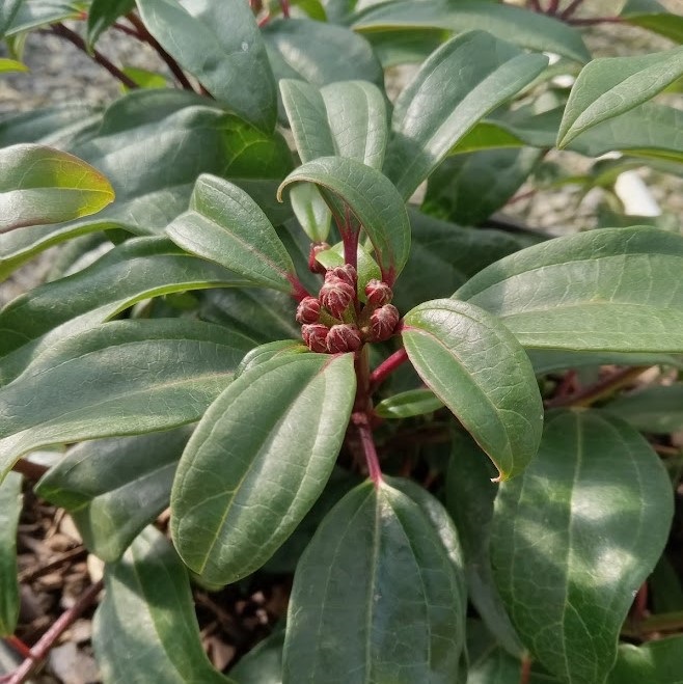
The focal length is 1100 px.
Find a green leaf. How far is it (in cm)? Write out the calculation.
Location: (258, 462)
Endpoints: (192, 568), (327, 356)
Apparent span = sqrt((327 - 192)**2 + (568 - 356)**2) = 251 px
Physical span ~ 5.6 cm
Depth = focal length * physical span / apparent span = 1100 * 5.6 / 251 = 24.5 cm
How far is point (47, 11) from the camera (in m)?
0.354
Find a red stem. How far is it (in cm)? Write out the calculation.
Location: (96, 54)
Endpoints: (53, 24), (136, 87)
Apparent span = sqrt((136 - 53)**2 + (87 - 24)**2) = 104 px
Physical span ~ 3.6 cm
Depth = focal length * physical span / apparent span = 1100 * 3.6 / 104 = 38.1 cm
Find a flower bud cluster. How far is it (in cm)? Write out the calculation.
Location: (346, 313)
Endpoints: (298, 322), (394, 306)
Apparent span = sqrt((394 - 298)**2 + (322 - 306)**2) = 97 px
Physical span ~ 2.5 cm
Depth = focal length * physical span / apparent span = 1100 * 2.5 / 97 = 28.4 cm
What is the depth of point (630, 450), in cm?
31.1
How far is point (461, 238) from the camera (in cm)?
35.3
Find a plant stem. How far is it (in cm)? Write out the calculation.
Location: (599, 388)
Endpoints: (547, 407), (649, 366)
Apparent span = sqrt((649 - 547)**2 + (407 - 366)**2) = 110 px
Physical span ~ 3.5 cm
Depth = focal length * physical span / apparent span = 1100 * 3.5 / 110 = 35.0 cm
